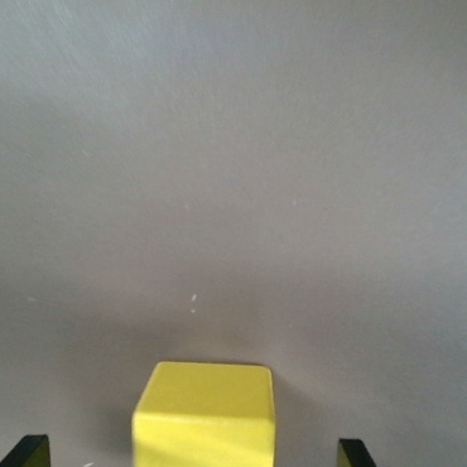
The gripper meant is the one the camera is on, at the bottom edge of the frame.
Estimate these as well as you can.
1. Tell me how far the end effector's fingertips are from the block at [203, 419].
1.1 cm
